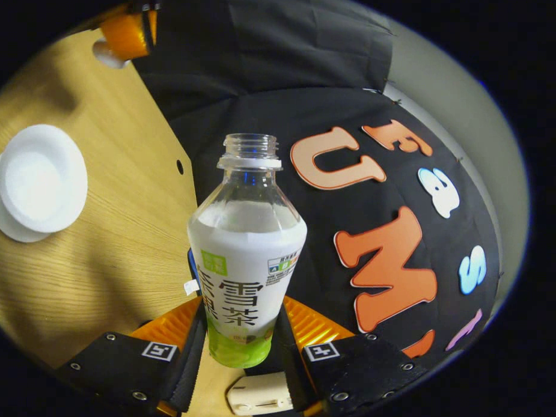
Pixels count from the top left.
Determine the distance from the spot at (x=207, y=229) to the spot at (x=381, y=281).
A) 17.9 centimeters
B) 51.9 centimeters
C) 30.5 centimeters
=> B
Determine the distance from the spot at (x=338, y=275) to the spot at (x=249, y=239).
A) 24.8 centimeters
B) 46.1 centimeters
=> B
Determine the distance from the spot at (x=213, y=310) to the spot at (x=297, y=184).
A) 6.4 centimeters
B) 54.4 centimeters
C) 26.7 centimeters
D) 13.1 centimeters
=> B
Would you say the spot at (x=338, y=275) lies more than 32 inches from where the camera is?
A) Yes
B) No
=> B
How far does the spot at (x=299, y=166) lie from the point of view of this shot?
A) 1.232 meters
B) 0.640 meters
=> B
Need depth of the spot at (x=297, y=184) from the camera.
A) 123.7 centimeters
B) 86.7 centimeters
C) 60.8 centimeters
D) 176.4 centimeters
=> C
